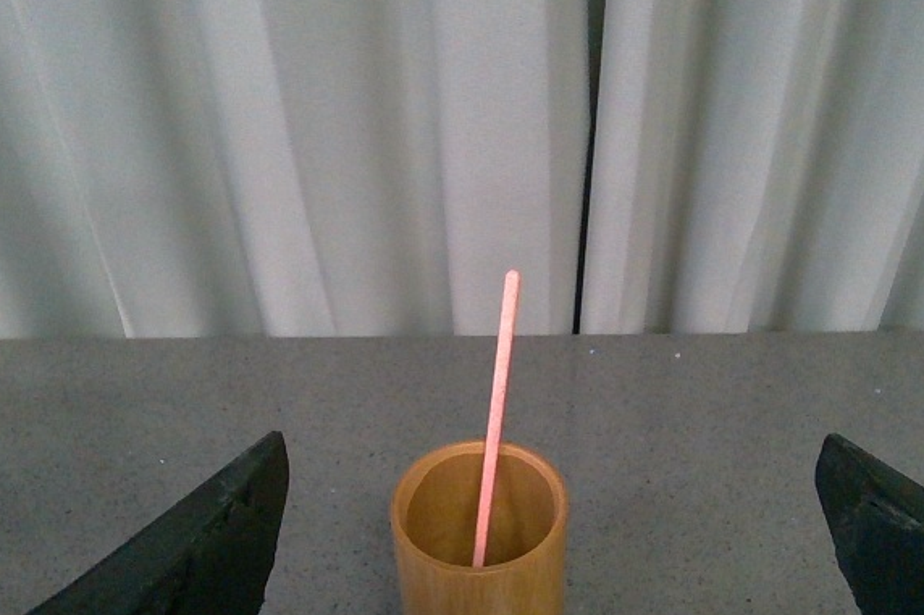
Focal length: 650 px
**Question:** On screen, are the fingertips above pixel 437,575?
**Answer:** yes

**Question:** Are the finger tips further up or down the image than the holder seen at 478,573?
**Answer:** up

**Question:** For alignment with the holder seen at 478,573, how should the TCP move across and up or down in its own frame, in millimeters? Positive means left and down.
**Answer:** (12, 158)

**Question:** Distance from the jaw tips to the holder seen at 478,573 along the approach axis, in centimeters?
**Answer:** 10

